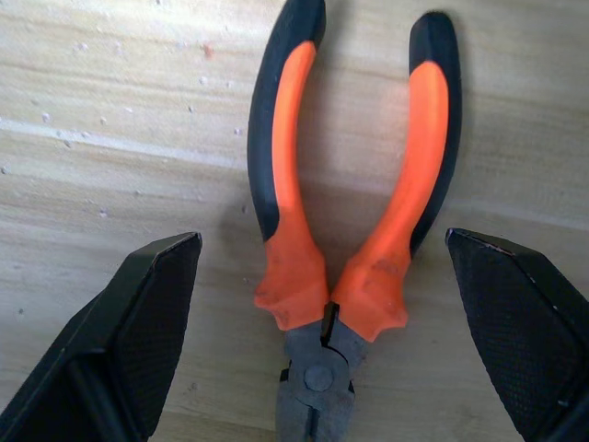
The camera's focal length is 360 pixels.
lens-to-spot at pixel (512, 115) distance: 11 cm
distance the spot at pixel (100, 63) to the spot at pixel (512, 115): 13 cm
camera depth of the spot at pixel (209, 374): 12 cm
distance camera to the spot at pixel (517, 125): 11 cm
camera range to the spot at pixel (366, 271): 10 cm
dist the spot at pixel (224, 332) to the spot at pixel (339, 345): 4 cm
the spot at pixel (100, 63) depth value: 11 cm
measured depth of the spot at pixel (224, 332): 12 cm
